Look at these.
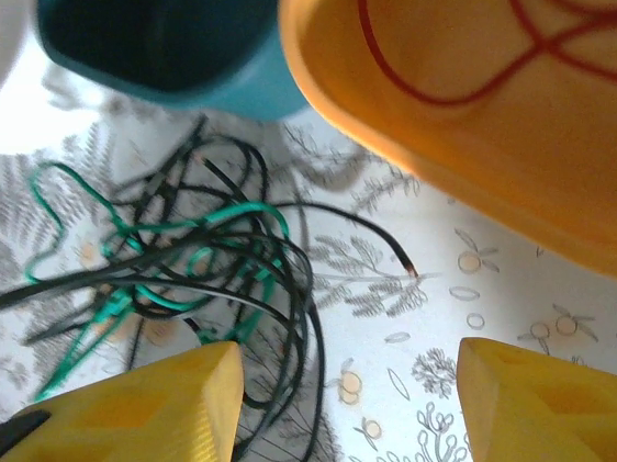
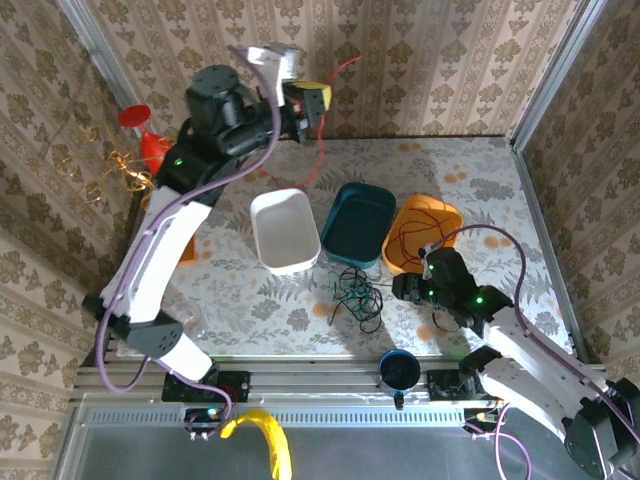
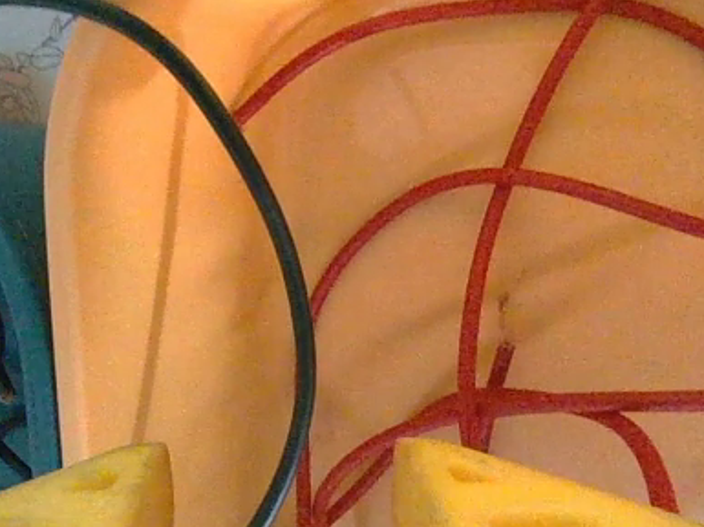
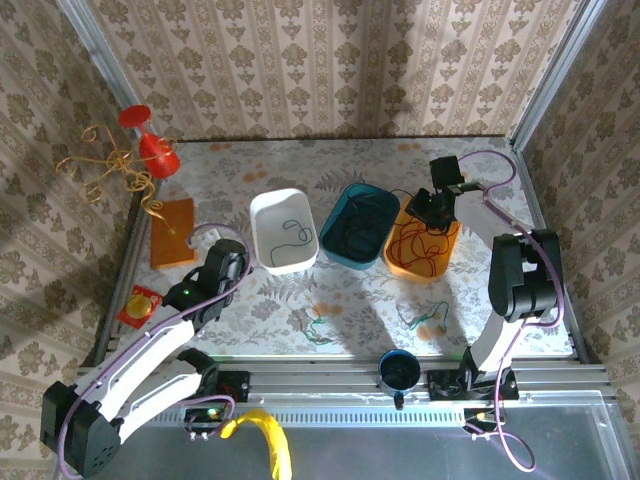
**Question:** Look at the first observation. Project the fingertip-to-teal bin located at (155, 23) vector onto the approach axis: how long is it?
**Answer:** 211 millimeters

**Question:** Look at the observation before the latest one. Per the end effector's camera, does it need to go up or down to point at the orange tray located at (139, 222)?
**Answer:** up

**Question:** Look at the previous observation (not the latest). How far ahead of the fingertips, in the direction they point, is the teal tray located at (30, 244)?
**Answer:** 35 millimeters

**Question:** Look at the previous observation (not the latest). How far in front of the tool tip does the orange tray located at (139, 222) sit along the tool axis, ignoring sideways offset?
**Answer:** 38 millimeters

